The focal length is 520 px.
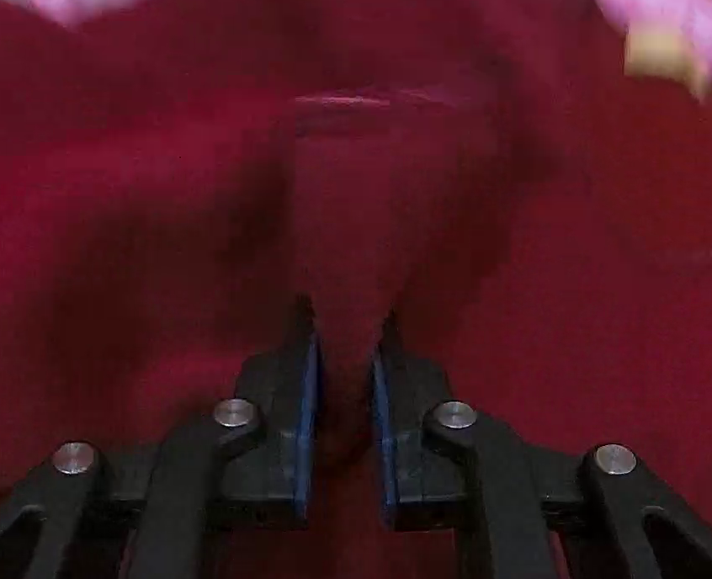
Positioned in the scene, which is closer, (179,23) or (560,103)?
(179,23)

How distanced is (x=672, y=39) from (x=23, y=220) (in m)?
0.231

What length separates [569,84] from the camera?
0.158 meters

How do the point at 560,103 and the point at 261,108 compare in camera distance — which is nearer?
the point at 261,108

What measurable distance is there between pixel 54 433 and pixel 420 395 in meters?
0.075

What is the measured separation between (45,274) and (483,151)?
12.4cm

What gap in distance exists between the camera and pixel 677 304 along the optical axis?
0.537 ft

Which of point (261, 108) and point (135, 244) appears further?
point (261, 108)

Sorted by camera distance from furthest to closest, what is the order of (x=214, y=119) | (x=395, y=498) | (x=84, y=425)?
(x=214, y=119)
(x=84, y=425)
(x=395, y=498)

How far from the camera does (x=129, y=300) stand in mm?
105

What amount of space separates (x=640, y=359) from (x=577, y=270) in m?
0.039

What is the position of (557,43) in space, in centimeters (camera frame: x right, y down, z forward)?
(7.2, -8.3, 15.6)

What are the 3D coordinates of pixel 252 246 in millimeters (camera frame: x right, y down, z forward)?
(-24, -10, 118)

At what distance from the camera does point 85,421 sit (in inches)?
3.82

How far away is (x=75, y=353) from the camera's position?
99 millimetres

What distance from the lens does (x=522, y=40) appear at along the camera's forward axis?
0.498 ft

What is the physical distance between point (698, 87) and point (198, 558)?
0.228 metres

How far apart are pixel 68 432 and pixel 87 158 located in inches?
2.45

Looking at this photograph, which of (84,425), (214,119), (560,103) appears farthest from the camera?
(560,103)

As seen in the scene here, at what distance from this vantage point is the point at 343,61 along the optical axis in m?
0.138

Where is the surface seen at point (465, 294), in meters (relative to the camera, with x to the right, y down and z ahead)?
(0.031, 0.002, 0.145)

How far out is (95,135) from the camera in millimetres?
109

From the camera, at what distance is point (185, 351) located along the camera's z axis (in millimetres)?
107
